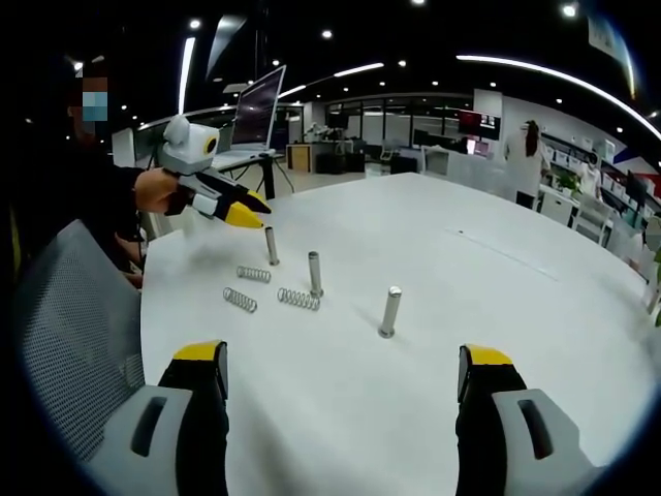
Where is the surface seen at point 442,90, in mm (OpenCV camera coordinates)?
(2812, -4419, 4252)

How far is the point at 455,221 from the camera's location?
0.487 meters

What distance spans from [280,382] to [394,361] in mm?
106

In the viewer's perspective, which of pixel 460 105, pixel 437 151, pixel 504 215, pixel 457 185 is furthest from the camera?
pixel 460 105

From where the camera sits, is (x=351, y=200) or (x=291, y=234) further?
(x=351, y=200)

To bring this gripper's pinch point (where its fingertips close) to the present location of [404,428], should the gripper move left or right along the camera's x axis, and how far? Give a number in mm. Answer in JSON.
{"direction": "right", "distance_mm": 47}

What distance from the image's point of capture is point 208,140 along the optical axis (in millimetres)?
225

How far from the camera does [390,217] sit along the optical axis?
49.7 cm

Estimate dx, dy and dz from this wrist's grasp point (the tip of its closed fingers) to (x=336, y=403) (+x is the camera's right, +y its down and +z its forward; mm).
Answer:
(-7, 62, 22)

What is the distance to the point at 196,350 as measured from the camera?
68 mm

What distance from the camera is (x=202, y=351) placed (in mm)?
68

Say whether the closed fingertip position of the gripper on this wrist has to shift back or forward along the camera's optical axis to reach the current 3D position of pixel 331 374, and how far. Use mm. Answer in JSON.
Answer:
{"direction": "forward", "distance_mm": 48}

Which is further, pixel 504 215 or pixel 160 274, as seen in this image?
pixel 504 215

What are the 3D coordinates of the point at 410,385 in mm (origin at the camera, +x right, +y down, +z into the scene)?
(62, 117, 159)

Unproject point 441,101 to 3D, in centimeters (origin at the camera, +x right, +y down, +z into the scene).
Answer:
(279.4, -412.4, 446.0)

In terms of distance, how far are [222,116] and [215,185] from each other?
6.543 meters

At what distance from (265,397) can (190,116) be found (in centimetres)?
693.0

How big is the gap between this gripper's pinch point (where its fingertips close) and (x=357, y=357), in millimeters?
76

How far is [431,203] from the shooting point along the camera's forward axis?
0.614 metres

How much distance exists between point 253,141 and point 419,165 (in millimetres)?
4318

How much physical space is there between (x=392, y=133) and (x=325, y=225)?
20.507ft

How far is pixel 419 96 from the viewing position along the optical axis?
4.663 meters

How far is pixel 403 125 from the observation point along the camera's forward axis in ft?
17.255

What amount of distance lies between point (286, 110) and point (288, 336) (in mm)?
6861

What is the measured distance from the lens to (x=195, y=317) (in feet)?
0.723

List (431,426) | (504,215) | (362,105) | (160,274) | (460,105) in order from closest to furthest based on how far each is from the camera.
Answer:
1. (431,426)
2. (160,274)
3. (504,215)
4. (460,105)
5. (362,105)

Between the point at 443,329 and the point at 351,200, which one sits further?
the point at 351,200
